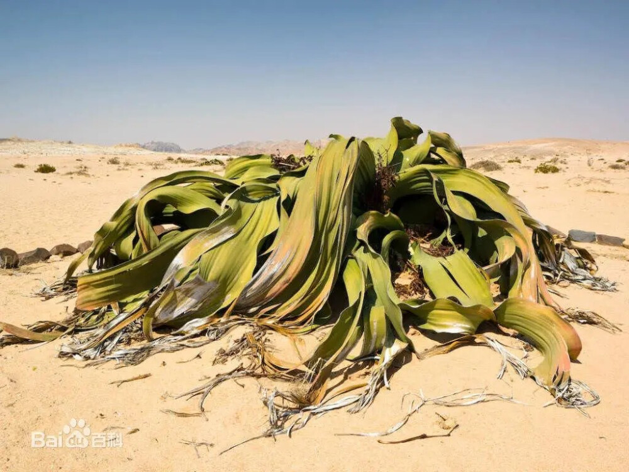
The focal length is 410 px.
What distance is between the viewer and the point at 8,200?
6.83 m

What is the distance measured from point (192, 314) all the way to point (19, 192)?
7501 millimetres

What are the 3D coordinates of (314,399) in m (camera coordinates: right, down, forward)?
(0.00, 0.67, 1.68)

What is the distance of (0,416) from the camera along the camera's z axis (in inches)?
64.6

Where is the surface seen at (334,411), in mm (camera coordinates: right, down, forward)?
(83, 713, 1663)

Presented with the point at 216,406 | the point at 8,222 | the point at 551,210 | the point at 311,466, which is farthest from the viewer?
the point at 551,210

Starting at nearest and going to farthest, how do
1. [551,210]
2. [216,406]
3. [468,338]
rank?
[216,406] < [468,338] < [551,210]

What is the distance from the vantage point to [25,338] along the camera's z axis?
7.19 ft

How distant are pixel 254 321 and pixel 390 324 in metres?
0.71

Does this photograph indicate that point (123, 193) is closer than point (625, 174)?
Yes

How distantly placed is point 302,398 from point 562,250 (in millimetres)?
2494

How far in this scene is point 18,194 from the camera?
756 cm

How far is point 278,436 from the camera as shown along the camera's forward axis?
1564 mm

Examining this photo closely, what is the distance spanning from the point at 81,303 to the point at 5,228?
365cm

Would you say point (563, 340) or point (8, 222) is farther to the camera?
point (8, 222)

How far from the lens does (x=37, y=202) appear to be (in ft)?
22.3

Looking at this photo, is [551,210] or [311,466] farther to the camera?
[551,210]

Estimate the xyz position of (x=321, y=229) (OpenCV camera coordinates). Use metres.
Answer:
(0.04, -0.04, 2.22)

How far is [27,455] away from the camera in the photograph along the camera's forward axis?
147 cm

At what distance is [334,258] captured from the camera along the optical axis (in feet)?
7.41

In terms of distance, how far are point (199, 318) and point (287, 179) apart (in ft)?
3.58

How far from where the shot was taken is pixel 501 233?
2475 mm

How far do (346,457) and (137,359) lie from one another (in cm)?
114
